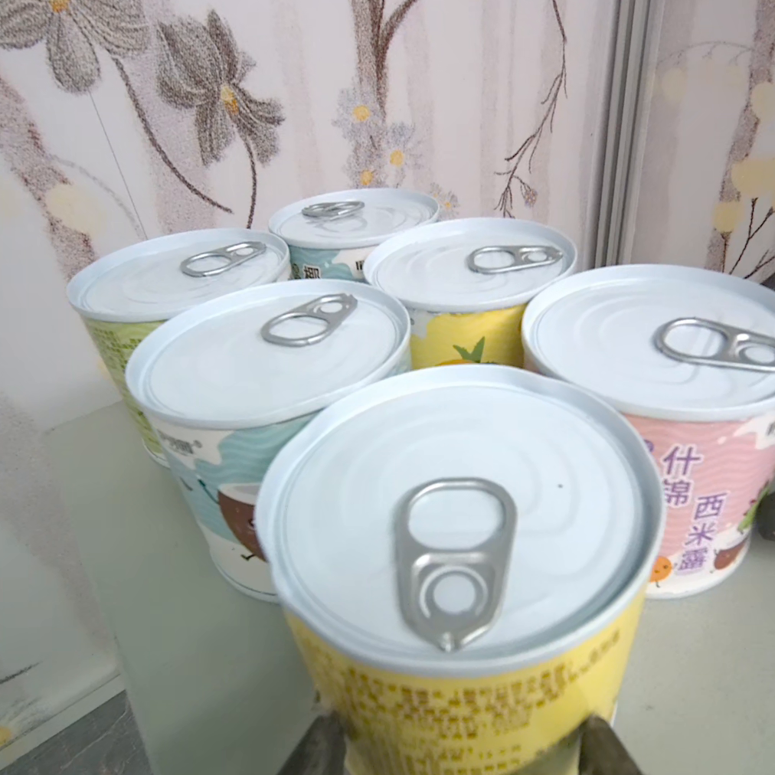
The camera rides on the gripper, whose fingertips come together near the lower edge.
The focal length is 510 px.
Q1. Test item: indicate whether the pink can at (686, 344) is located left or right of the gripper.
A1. right

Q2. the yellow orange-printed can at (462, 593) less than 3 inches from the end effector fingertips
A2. yep

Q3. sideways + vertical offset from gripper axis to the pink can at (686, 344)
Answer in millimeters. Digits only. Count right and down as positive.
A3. (60, -49)

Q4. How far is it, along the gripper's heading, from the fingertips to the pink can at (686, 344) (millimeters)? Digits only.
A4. 67

